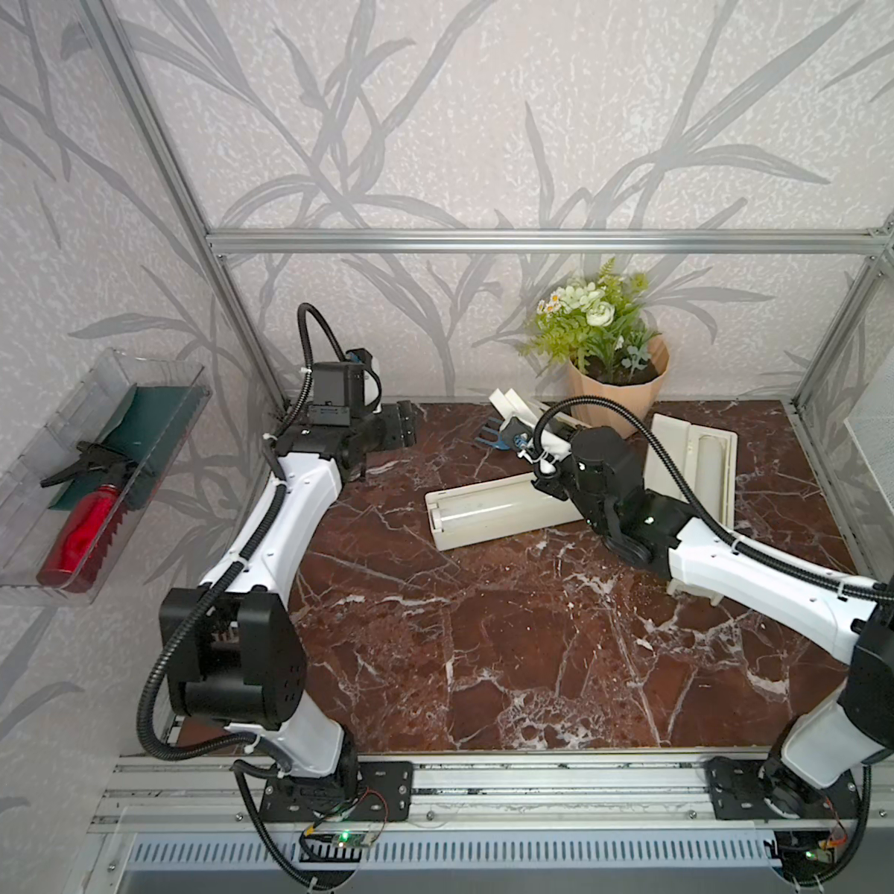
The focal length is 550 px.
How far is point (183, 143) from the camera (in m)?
0.846
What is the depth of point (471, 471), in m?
1.108
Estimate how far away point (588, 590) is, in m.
0.947
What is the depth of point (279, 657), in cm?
45.5
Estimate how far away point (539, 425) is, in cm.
62.8
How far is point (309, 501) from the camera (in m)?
0.551
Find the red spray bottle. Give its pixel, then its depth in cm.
(74, 553), 57.5 cm
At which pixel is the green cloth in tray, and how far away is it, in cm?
(151, 420), 77.8 cm
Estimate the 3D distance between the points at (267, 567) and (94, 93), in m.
0.722
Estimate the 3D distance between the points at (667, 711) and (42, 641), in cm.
83.1
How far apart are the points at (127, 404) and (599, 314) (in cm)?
72.6
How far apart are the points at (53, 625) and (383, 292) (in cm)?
71.9
